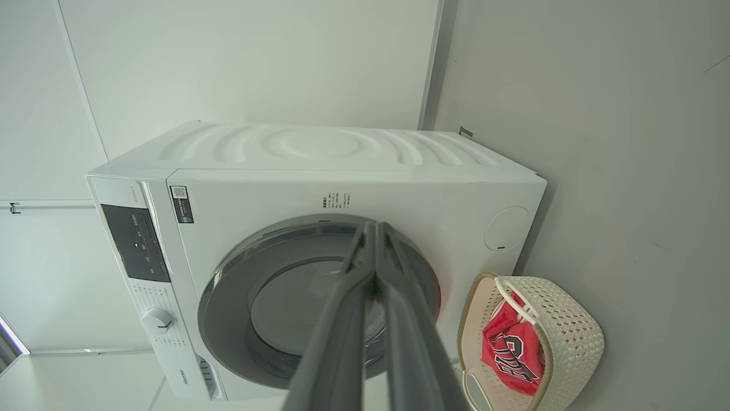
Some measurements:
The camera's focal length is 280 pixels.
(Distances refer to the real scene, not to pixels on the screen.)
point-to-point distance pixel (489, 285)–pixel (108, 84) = 946 mm
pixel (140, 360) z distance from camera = 928 mm
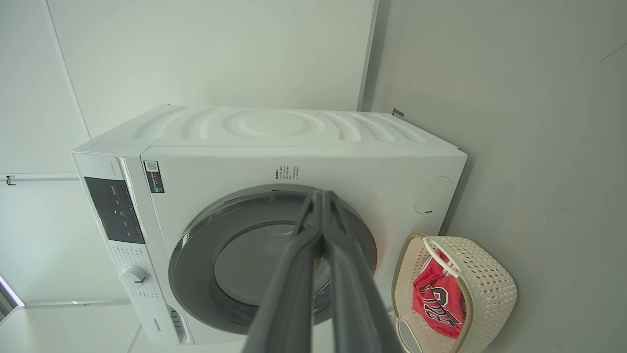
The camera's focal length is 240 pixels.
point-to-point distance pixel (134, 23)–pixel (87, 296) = 1045 mm
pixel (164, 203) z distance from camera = 356 mm
